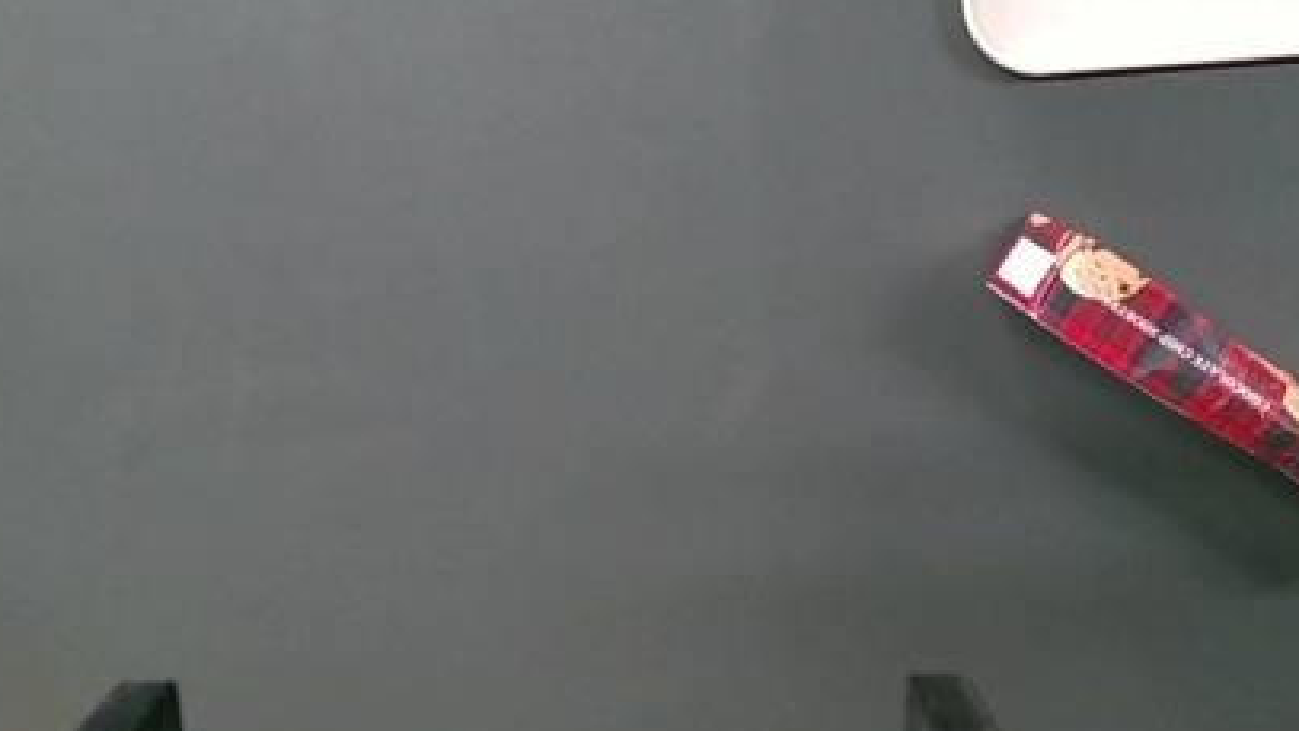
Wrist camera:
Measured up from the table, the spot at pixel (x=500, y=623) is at 0.0 cm.
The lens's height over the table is 58.7 cm.
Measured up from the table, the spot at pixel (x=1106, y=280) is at 8.2 cm.
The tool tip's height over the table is 43.1 cm.
